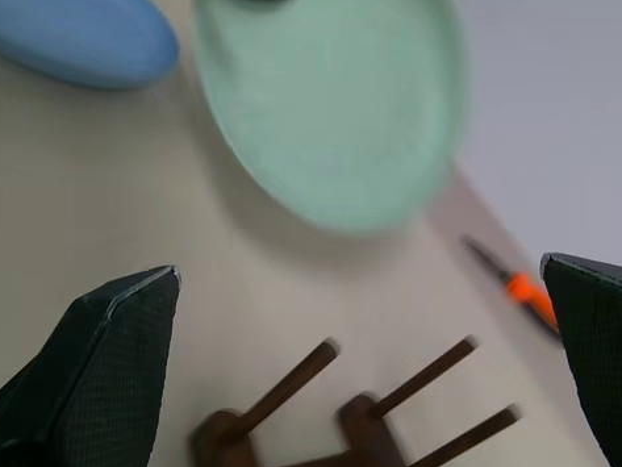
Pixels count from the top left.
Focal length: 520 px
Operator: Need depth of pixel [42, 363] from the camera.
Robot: Approximately 6.4 centimeters.
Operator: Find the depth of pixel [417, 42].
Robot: Approximately 38.0 centimeters.
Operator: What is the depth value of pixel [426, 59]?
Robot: Approximately 38.4 centimeters.
